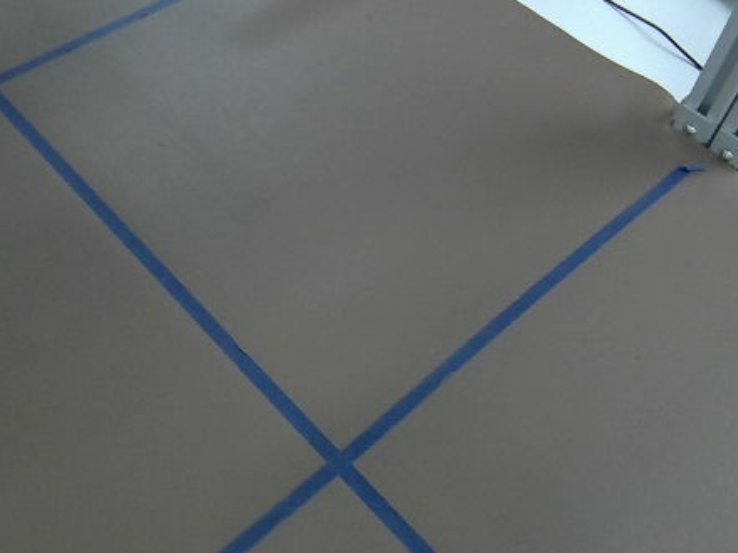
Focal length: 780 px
(1) For point [624, 212] and point [442, 528], whose distance to the camera is larger?
Solution: point [624, 212]
(2) dist point [333, 525] to point [429, 491] in cm? Roughly is fine.
Solution: 6
(3) I want the one farther from the camera, point [333, 525] or point [616, 41].
Solution: point [616, 41]
(4) Guess how far point [429, 491] is from the lens. I need it in cm. Roughly is fine.
Solution: 42
(5) Point [278, 289] is less than 120 cm from camera, true?
Solution: yep
(6) Depth to point [264, 264], please. I need it in cm. Roughly is fine.
Solution: 51
(7) how far away is point [264, 264] from point [278, 289]
I need it in cm. Roughly is fine.
Solution: 2
